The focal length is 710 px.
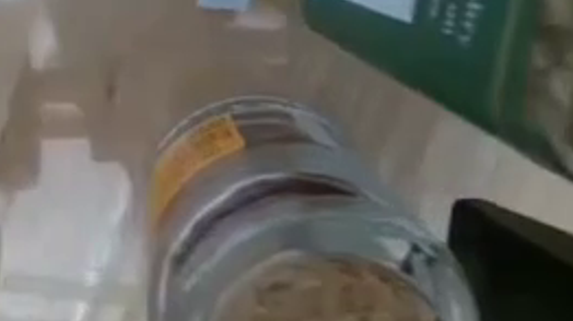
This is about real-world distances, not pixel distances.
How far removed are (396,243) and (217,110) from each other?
0.051 metres

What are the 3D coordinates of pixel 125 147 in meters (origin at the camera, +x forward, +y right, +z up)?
(0.129, -0.030, 0.002)

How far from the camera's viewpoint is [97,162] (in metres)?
0.128

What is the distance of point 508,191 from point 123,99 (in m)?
0.077

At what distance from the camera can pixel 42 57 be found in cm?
11.9

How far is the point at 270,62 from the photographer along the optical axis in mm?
129

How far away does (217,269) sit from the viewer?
0.081 meters

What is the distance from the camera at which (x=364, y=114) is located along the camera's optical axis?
13.6cm

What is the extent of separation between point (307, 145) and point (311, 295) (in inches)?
1.30

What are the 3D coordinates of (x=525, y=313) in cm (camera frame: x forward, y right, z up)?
(9.7, 2.9, -1.9)

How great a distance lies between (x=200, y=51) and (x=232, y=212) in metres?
0.046

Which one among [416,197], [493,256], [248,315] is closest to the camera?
[248,315]

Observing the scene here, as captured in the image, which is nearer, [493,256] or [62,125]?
[493,256]

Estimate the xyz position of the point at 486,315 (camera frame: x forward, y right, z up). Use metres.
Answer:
(0.105, 0.026, -0.021)

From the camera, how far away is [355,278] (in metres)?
0.078

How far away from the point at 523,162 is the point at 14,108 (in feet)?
0.320

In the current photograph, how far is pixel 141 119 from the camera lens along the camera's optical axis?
0.127 meters

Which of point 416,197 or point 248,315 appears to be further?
point 416,197

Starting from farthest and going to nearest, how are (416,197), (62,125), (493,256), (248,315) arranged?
(416,197), (62,125), (493,256), (248,315)

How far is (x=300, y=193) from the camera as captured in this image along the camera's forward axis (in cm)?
8.9

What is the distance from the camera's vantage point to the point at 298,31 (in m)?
0.128

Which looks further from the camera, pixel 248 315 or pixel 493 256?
pixel 493 256
